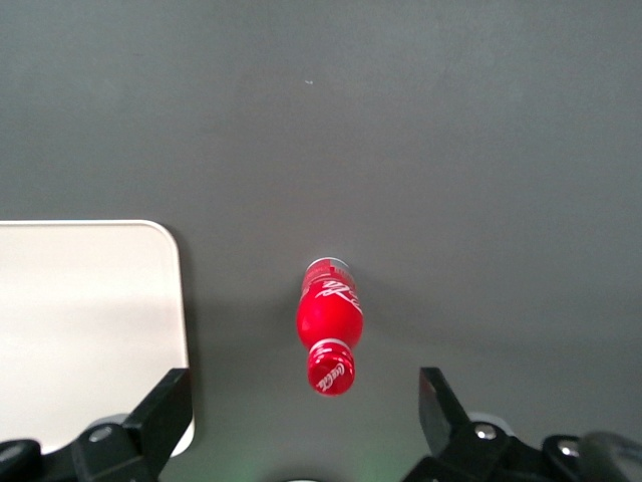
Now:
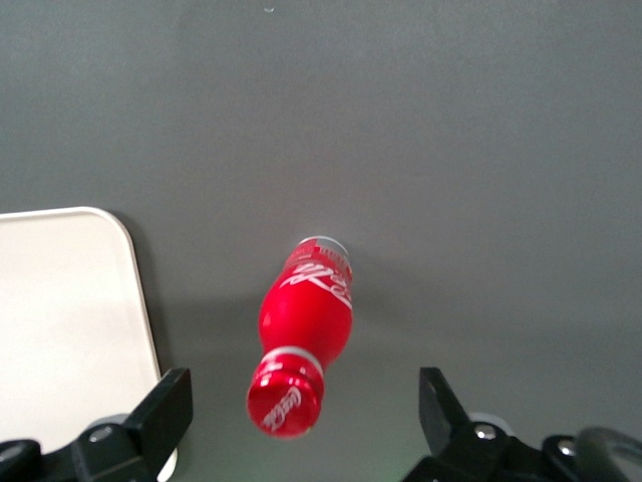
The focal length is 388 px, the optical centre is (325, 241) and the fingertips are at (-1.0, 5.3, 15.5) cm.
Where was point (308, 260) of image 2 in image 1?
[330, 278]
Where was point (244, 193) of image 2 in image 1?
[273, 219]
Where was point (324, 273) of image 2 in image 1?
[344, 289]
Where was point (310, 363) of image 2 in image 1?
[347, 349]
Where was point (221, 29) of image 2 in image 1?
[269, 92]
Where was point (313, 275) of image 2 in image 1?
[338, 290]
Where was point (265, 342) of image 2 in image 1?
[305, 338]
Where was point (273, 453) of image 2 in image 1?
[275, 431]
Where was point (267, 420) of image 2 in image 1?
[321, 383]
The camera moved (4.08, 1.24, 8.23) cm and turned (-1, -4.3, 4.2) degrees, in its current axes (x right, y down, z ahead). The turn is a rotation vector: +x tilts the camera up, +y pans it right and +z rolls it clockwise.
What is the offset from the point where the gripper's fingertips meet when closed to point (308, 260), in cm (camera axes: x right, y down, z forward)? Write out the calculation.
In image 1: (330, 278)
Lens distortion: small
Corrected for the turn = (330, 278) rotated by (1, 4.3, -4.2) degrees = (362, 270)
Parallax in x = 362 - 308 = 54 px
Pixels from centre = 362 - 325 = 37 px
Depth = (focal length · move right - pixels from centre · move ahead) / parallax = (388 · 4.08 - 37 · 8.23) / 54 = (1583.04 - 304.51) / 54 = 1278.53 / 54 = 23.7 cm
Right of the camera = (x - centre x) · depth / focal length = (308 - 325) · 23.7 / 388 = -1.0 cm
Down from the camera = (y - centre y) · depth / focal length = (260 - 241) · 23.7 / 388 = 1.2 cm
From the fingertips = (right, down, depth) - fingertips = (-1.0, 1.2, 23.7) - (-1.0, 5.3, 15.5) = (0.0, -4.1, 8.2) cm
Would the fingertips close on that exact spot? no
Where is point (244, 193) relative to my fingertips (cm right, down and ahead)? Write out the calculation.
In image 1: (273, 219)
Lens distortion: small
Corrected for the turn = (273, 219) rotated by (1, 4.3, -4.2) degrees = (301, 215)
Parallax in x = 301 - 244 = 57 px
Pixels from centre = 301 - 325 = -24 px
Depth = (focal length · move right - pixels from centre · move ahead) / parallax = (388 · 4.08 - (-24) · 8.23) / 57 = (1583.04 - (-197.52)) / 57 = 1780.56 / 57 = 31.2 cm
Right of the camera = (x - centre x) · depth / focal length = (244 - 325) · 31.2 / 388 = -6.5 cm
Down from the camera = (y - centre y) · depth / focal length = (193 - 241) · 31.2 / 388 = -3.9 cm
From the fingertips = (right, down, depth) - fingertips = (-6.5, -3.9, 31.2) - (-1.0, 5.3, 15.5) = (-5.5, -9.2, 15.7) cm
Would the fingertips close on that exact spot? no
